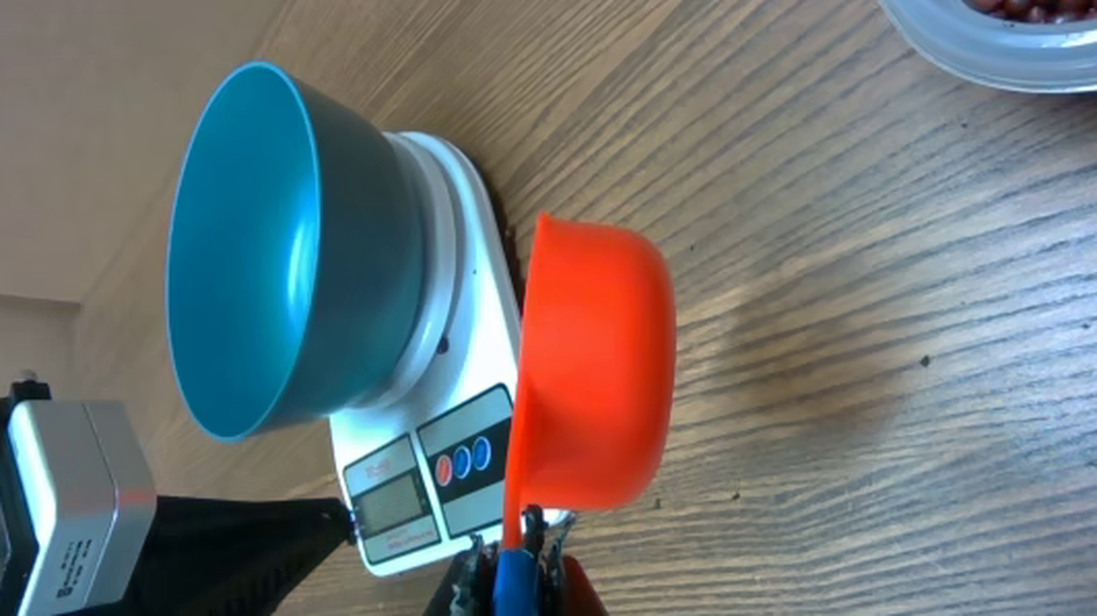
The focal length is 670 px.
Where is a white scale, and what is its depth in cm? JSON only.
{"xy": [421, 435], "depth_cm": 32.8}
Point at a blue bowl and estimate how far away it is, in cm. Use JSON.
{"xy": [297, 225], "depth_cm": 37.4}
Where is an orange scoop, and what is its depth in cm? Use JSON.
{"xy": [590, 421], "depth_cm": 11.9}
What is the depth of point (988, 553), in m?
0.183
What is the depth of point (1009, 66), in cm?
12.7
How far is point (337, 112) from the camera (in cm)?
27.5
